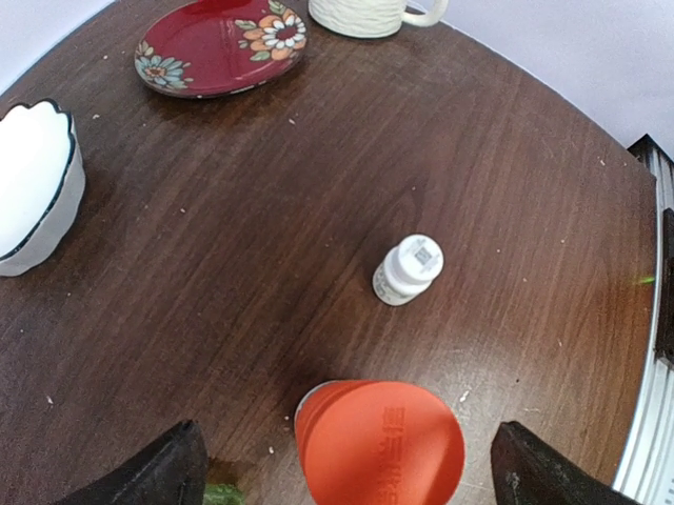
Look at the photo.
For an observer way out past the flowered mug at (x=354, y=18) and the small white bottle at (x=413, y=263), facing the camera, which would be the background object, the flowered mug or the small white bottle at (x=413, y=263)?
The small white bottle
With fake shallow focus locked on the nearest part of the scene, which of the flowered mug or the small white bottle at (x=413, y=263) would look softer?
The flowered mug
